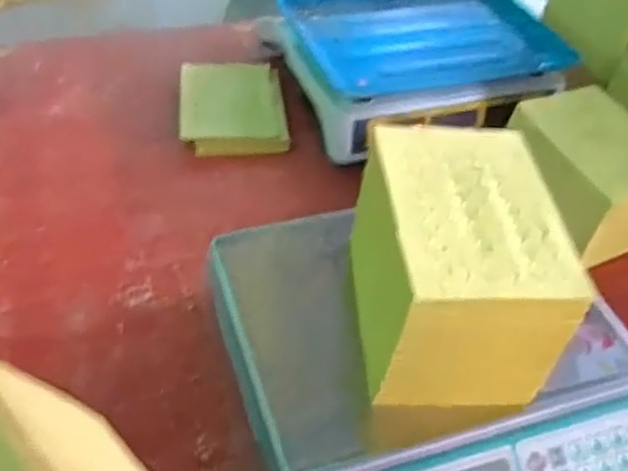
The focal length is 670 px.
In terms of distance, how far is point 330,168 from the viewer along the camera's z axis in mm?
777

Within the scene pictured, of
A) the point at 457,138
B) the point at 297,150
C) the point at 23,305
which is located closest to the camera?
the point at 457,138

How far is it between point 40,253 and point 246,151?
26.1 centimetres

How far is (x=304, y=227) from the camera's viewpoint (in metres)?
0.56

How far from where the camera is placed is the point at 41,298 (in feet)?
2.08

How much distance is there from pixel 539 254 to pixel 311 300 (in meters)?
0.20

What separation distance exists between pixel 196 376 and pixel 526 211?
0.31 m

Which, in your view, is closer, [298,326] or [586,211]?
[298,326]

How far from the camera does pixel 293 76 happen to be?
0.84m

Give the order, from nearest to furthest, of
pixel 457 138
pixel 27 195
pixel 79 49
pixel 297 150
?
pixel 457 138 < pixel 27 195 < pixel 297 150 < pixel 79 49

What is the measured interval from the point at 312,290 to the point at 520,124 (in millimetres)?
314

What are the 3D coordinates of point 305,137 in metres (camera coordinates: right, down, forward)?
(-0.011, -0.119, 0.807)

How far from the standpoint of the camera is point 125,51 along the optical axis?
0.92 metres

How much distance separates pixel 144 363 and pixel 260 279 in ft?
0.45

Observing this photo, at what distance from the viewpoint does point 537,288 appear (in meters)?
0.41

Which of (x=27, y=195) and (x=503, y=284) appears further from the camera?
(x=27, y=195)

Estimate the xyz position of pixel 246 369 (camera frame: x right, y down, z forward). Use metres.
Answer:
(-0.049, 0.097, 0.483)

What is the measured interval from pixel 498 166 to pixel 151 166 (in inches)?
16.91

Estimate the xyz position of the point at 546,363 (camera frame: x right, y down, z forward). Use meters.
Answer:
(0.158, 0.087, 0.455)

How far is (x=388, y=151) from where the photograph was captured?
47.3 cm

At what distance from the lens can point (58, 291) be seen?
63.8 cm

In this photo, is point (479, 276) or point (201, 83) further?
point (201, 83)

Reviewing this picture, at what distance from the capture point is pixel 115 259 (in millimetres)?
664
